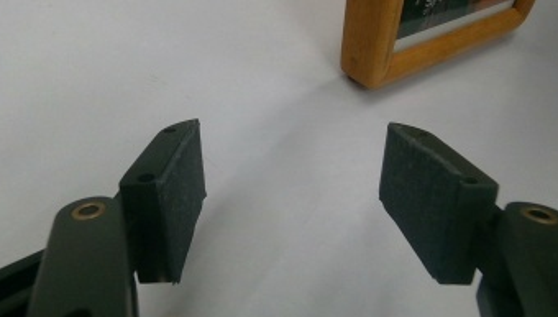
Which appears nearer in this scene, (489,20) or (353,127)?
(353,127)

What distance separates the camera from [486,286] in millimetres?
73

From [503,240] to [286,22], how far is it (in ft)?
0.492

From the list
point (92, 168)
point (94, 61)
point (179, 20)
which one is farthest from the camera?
point (179, 20)

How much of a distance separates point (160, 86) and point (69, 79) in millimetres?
36

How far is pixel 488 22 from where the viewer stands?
0.186 meters

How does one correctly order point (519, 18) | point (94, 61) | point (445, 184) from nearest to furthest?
point (445, 184)
point (94, 61)
point (519, 18)

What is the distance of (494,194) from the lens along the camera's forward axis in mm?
74

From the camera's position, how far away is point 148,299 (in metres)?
0.110

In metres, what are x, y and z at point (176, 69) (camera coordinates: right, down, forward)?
(-0.046, -0.039, 0.157)

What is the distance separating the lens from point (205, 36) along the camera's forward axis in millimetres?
170

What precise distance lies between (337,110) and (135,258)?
113 millimetres

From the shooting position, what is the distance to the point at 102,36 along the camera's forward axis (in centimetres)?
15.8

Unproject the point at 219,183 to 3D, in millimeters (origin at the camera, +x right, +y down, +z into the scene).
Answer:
(-23, 9, 134)

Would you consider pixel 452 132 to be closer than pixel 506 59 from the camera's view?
Yes

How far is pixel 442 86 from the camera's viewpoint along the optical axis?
0.183 meters

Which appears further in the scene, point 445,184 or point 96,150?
point 96,150

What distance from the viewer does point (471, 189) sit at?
0.241 feet

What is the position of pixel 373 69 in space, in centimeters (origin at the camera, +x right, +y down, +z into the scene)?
(4.1, -3.9, 15.6)

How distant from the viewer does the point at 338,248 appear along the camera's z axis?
0.130 metres

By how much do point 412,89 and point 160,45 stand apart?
12.3 cm

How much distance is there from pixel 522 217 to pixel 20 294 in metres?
0.094

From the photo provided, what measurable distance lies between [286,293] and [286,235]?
2.0 cm
